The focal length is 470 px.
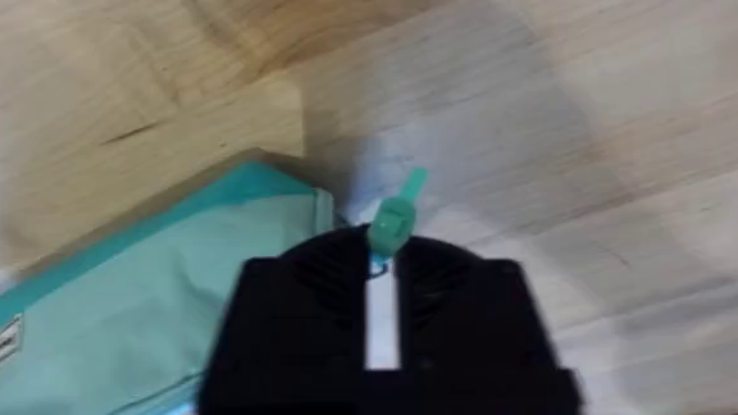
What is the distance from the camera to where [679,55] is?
21.2cm

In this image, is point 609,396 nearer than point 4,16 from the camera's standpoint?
No

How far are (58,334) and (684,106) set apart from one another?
323mm

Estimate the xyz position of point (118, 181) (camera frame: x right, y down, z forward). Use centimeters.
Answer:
(-13.1, -1.4, 24.7)

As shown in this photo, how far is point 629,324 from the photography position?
0.31 m

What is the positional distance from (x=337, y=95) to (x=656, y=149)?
6.53 inches

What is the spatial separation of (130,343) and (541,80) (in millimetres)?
221

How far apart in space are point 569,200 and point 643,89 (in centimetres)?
6.7

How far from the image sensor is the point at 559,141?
23.6 centimetres

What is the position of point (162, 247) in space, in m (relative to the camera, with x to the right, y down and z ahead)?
(-0.098, 0.019, 0.224)

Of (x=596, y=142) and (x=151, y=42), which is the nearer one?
(x=151, y=42)

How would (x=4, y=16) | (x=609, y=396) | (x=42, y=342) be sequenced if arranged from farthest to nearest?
1. (x=609, y=396)
2. (x=42, y=342)
3. (x=4, y=16)

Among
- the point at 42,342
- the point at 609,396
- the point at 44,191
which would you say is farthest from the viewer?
the point at 609,396

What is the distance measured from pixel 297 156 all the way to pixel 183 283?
0.267 feet

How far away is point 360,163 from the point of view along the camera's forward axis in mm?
243

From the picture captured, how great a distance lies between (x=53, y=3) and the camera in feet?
0.65

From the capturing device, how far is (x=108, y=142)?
0.771 feet

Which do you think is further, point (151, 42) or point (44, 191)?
point (44, 191)

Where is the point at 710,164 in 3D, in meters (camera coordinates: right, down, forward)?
(0.181, -0.023, 0.244)

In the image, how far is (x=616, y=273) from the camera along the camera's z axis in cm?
28.6

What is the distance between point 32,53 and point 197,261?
0.12m

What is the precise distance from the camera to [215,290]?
210 millimetres

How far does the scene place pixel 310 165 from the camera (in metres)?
0.24
